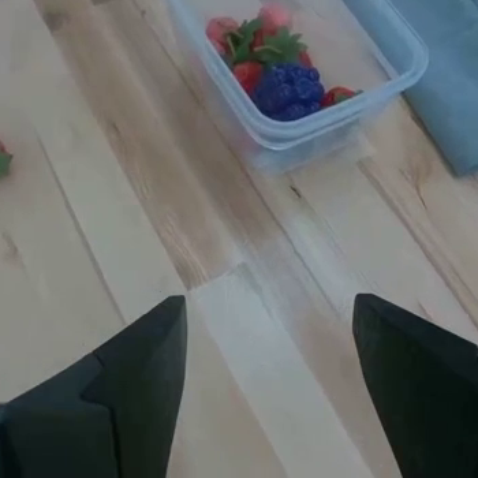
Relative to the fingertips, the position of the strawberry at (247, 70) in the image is higher.
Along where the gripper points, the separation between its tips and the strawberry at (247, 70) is 25 centimeters.
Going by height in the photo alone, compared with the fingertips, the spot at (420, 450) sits lower.
